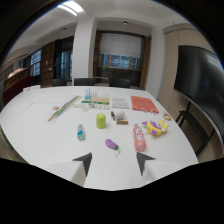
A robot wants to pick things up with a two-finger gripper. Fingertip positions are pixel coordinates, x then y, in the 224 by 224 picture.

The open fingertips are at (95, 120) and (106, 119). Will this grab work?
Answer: Yes

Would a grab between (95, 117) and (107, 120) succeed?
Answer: Yes

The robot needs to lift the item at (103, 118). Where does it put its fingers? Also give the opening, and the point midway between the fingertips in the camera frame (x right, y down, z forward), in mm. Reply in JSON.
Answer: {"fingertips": [[95, 119], [107, 119]], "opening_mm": 83, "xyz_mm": [-73, 46, 580]}

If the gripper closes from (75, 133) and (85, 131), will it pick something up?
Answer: Yes

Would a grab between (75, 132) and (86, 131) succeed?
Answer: Yes

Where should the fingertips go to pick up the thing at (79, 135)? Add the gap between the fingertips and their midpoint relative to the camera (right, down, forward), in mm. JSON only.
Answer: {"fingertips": [[76, 132], [84, 131]], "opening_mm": 56, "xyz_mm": [-201, 127, 526]}

